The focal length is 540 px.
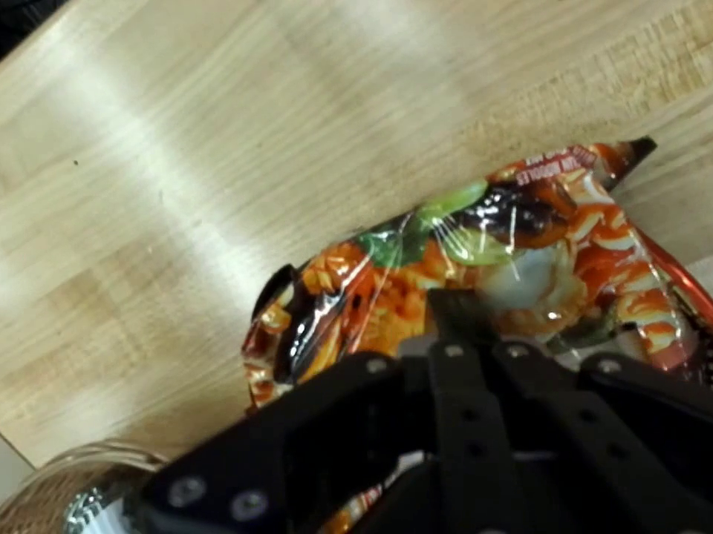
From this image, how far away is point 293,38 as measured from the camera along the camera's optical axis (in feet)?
0.681

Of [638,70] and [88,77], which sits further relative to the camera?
[88,77]

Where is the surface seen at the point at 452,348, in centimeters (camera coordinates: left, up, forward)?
(-2.3, -1.9, 12.7)

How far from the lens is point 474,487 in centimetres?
7.6

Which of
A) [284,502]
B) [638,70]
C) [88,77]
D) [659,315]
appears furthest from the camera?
[88,77]

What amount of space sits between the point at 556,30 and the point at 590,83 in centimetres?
2.1

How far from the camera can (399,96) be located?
20.1cm

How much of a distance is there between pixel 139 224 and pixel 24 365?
4.60 inches

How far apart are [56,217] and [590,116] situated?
0.783 feet

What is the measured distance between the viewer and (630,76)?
175 mm

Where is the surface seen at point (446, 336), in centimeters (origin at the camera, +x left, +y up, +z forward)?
(-2.3, -1.7, 13.6)

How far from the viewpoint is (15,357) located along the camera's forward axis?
29.5cm

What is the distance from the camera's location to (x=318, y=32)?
8.03 inches

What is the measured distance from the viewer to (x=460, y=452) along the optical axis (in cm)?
8.6

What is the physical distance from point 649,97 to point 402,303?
0.104 metres

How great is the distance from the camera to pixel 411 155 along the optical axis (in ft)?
0.669

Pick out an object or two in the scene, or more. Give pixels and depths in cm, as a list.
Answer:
- packet (520, 275): 15.8 cm

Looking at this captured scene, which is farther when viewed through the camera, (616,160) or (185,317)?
(185,317)
